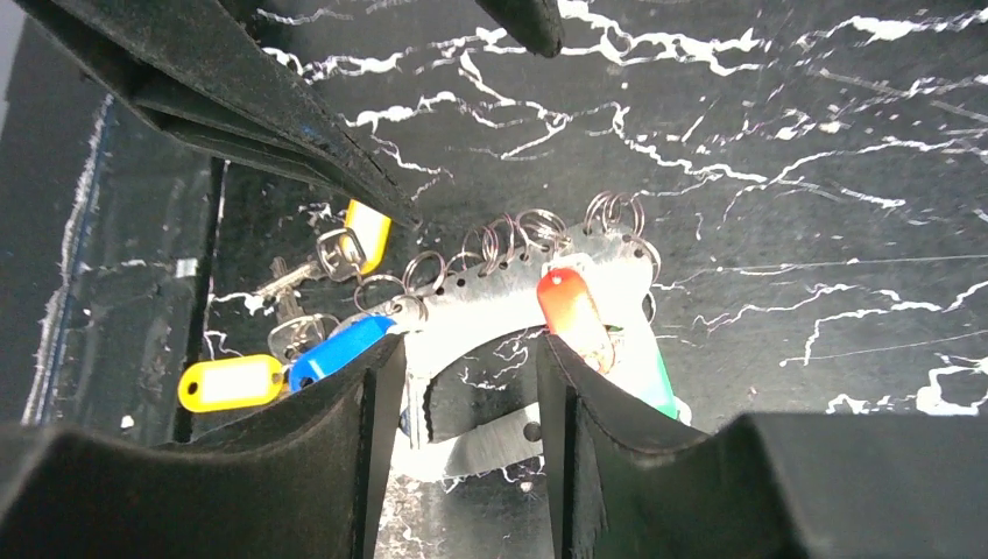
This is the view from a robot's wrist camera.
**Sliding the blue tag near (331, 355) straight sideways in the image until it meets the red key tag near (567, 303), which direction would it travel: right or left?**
Right.

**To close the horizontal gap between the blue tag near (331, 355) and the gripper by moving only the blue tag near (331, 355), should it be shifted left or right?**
Right.

